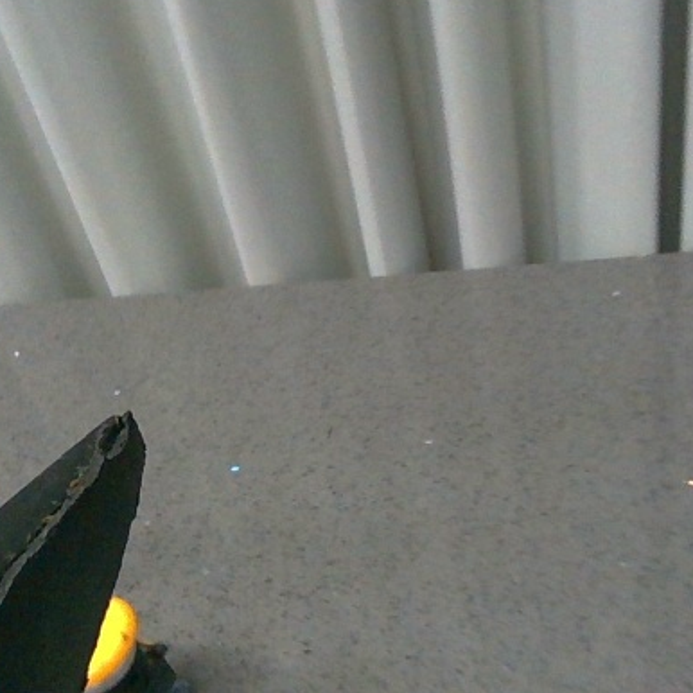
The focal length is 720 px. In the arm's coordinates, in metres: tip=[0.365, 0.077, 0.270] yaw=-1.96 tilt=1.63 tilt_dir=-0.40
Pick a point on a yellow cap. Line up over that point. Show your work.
Yellow cap: at (112, 657)
Where the gripper would land: below the picture
Error right in the picture ≈ -0.140 m
Error up in the picture ≈ 0.099 m
Picture right, in the arm's axes = (cos(yaw), sin(yaw)) = (cos(-1.96), sin(-1.96)) = (-0.379, -0.925)
Picture up, in the arm's axes = (-sin(yaw), cos(yaw)) = (0.925, -0.379)
Move = error right × picture right + error up × picture up = -0.140 × (-0.379, -0.925) + 0.099 × (0.925, -0.379) = (0.145, 0.092) m
Goal = tip + move = (0.365, 0.077) + (0.145, 0.092) = (0.510, 0.169) m
Length of the move = √(0.145² + 0.092²) = 0.172 m
Already lined up (within 0.02 m)? 0.172 ≥ 0.02, so no
